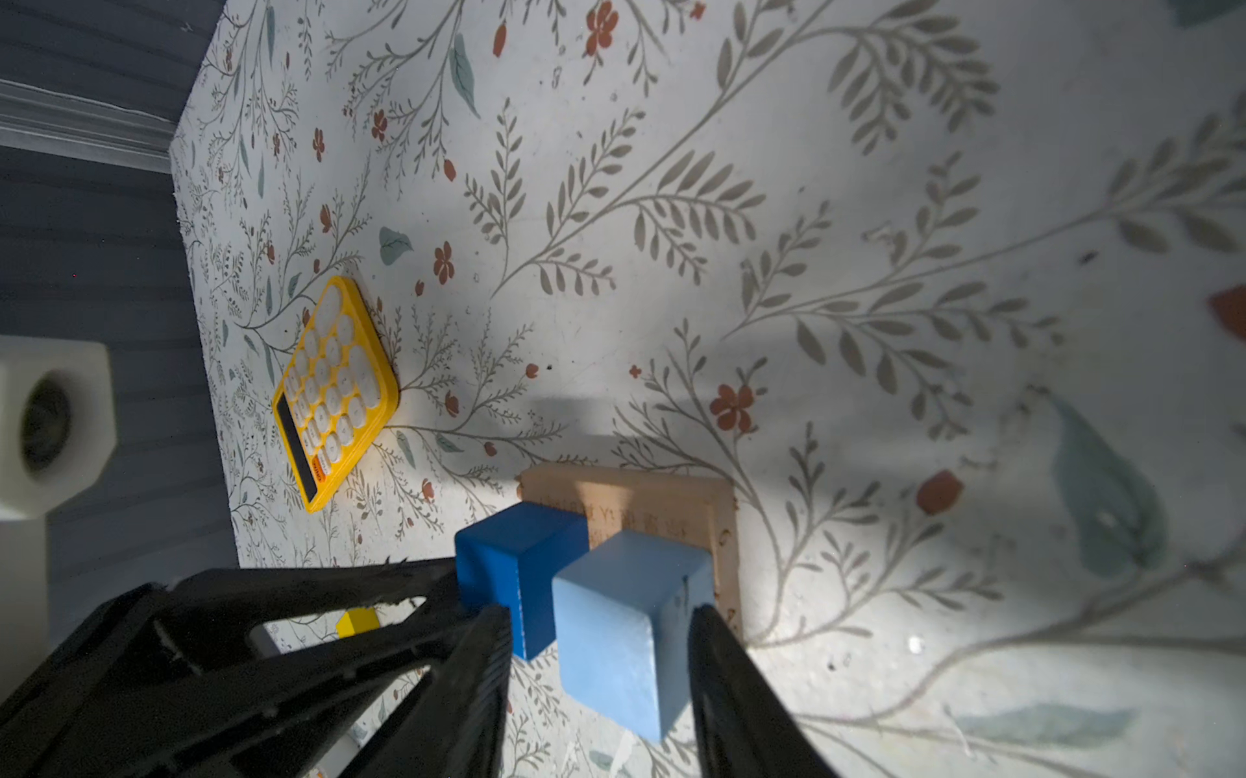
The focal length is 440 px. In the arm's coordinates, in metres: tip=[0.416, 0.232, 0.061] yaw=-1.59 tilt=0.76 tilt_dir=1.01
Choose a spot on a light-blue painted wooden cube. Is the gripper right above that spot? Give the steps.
Light-blue painted wooden cube: at (627, 607)
Where the gripper would land: (609, 616)
Gap right in the image: about 0.004 m
Gap up in the image: about 0.003 m
Image right, in the arm's axes = (cos(yaw), sin(yaw)) = (cos(-1.59), sin(-1.59)) = (-0.019, -1.000)
Image up, in the arm's axes = (-sin(yaw), cos(yaw)) = (1.000, -0.019)
Move = gap right * image right + gap up * image up = 0.004 * (-0.019, -1.000) + 0.003 * (1.000, -0.019) = (0.003, -0.004) m
Goal = tip + move = (0.416, 0.232) + (0.003, -0.004) = (0.419, 0.228) m
Distance to move = sqrt(0.003^2 + (-0.004)^2) = 0.005 m
Lined up (within 0.02 m)? 0.005 < 0.02, so yes
